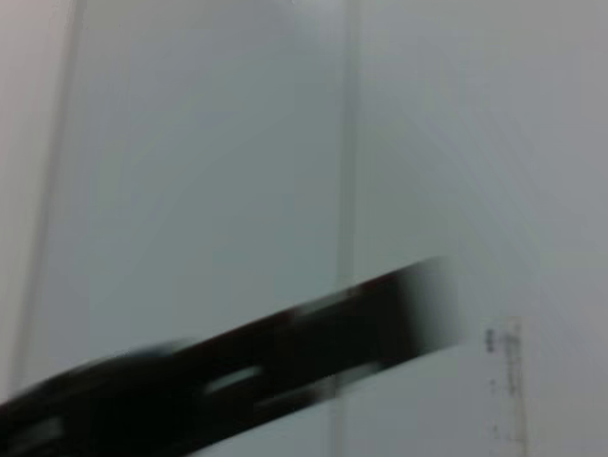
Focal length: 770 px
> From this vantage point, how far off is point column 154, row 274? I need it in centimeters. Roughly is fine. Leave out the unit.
71
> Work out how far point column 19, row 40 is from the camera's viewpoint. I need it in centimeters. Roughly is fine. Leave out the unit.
86
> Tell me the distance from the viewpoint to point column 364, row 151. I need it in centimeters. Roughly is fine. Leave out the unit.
62
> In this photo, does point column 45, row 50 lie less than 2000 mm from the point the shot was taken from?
yes
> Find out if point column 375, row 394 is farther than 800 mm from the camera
no
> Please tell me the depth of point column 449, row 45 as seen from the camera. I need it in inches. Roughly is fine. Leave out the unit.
24
